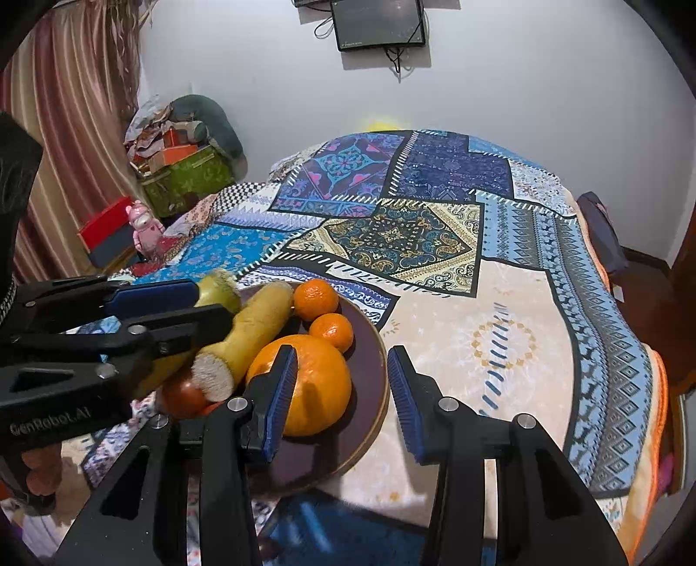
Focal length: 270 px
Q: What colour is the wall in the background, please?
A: The wall in the background is a whitish grey.
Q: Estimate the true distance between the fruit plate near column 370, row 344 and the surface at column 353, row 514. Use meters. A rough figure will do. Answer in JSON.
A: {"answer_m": 0.13}
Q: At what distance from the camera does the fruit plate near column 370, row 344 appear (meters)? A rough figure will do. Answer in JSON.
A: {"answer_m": 0.20}
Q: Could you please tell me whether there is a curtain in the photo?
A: Yes, there is.
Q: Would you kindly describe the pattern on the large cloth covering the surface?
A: It has a patchwork-style pattern of ornate panels with floral and geometric designs.
